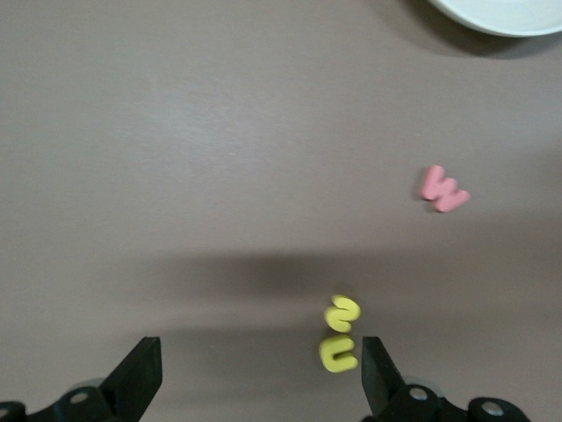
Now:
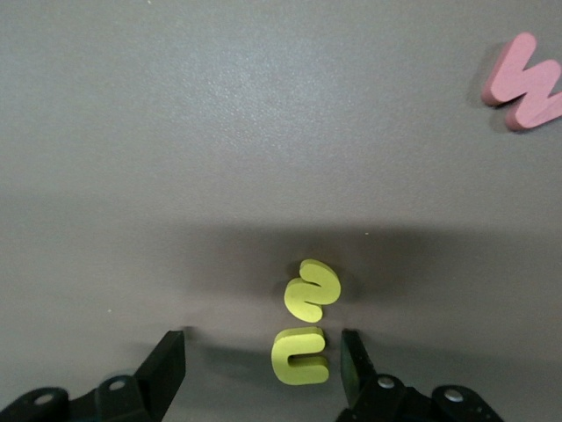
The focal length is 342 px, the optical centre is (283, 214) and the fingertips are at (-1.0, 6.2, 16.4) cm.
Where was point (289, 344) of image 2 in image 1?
[332, 347]
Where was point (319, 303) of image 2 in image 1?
[348, 320]
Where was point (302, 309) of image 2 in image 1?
[337, 324]
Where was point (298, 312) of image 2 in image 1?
[335, 326]
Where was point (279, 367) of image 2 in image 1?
[327, 361]
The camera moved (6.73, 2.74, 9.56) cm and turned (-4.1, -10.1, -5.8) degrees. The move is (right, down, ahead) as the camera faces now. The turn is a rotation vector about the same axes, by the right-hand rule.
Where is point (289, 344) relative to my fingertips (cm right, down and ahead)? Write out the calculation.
Same point in image 1: (332, 347)
Lens distortion: small
With the camera's turn undone = (332, 347) rotated by (4.1, 10.1, 5.8) degrees = (381, 331)
Shift in x = 381 - 289 = 92 px
Pixels from centre = 381 - 283 = 98 px
Depth = (focal length × move right - pixels from centre × move ahead) / shift = (342 × 6.73 - 98 × 9.56) / 92 = (2301.66 - 936.88) / 92 = 1364.78 / 92 = 14.8 cm
Right of the camera = (x - centre x) × depth / focal length = (289 - 283) × 14.8 / 342 = 0.3 cm
Down from the camera = (y - centre y) × depth / focal length = (344 - 214) × 14.8 / 342 = 5.6 cm
Offset = (right, down, depth) - fingertips = (0.3, 5.6, 14.8) - (-1.0, 6.2, 16.4) = (1.3, -0.6, -1.6) cm
Is that point where the fingertips would close? yes
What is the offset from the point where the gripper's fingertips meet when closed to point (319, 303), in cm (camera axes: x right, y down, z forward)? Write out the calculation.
Same point in image 1: (348, 320)
Lens distortion: small
With the camera's turn undone = (348, 320) rotated by (4.1, 10.1, 5.8) degrees = (401, 307)
Shift in x = 401 - 319 = 82 px
Pixels from centre = 401 - 283 = 118 px
Depth = (focal length × move right - pixels from centre × move ahead) / shift = (342 × 6.73 - 118 × 9.56) / 82 = (2301.66 - 1128.08) / 82 = 1173.58 / 82 = 14.3 cm
Right of the camera = (x - centre x) × depth / focal length = (319 - 283) × 14.3 / 342 = 1.5 cm
Down from the camera = (y - centre y) × depth / focal length = (303 - 214) × 14.3 / 342 = 3.7 cm
Offset = (right, down, depth) - fingertips = (1.5, 3.7, 14.3) - (-1.0, 6.2, 16.4) = (2.5, -2.5, -2.1) cm
Is that point where the fingertips would close? no
